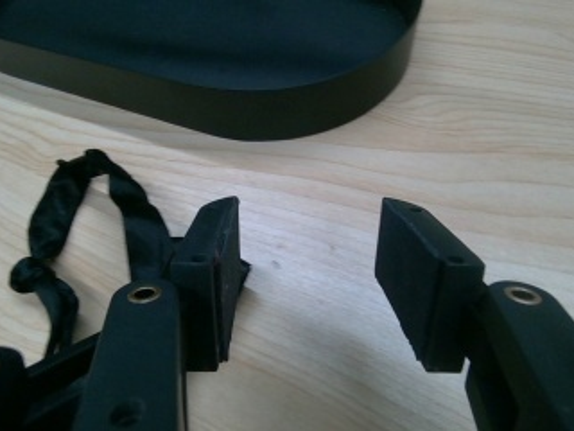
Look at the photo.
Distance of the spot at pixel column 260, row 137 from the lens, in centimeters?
Estimated at 18.2 cm.
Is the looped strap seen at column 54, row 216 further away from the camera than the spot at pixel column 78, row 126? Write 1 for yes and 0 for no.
0
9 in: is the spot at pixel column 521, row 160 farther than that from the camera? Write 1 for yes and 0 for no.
0
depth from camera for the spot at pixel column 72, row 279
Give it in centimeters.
Estimated at 15.2 cm.
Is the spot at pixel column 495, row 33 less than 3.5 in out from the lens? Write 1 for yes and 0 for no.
0
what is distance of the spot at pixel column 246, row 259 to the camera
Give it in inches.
6.0 in.
